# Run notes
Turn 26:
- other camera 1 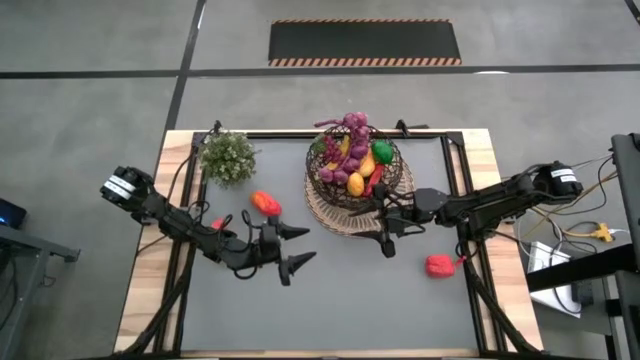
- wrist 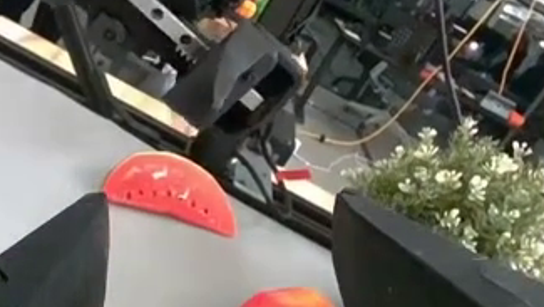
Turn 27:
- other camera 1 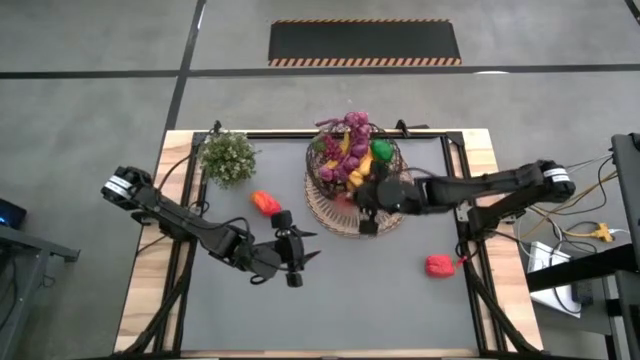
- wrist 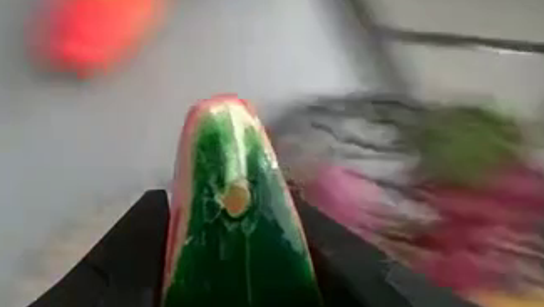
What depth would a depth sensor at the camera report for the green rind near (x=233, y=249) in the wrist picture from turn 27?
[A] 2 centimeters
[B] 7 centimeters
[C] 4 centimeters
B
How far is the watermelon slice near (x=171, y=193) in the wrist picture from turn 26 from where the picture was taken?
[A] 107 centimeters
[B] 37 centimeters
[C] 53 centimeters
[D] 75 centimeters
C
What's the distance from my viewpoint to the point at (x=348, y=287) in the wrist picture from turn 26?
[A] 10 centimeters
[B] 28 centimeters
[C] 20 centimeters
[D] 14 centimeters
A
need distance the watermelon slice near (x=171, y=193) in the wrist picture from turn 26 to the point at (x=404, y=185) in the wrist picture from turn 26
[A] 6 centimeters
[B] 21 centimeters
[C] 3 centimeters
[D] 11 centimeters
B
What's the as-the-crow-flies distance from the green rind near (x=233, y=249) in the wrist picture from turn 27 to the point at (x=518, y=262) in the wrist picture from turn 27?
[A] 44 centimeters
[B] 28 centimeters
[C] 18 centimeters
B
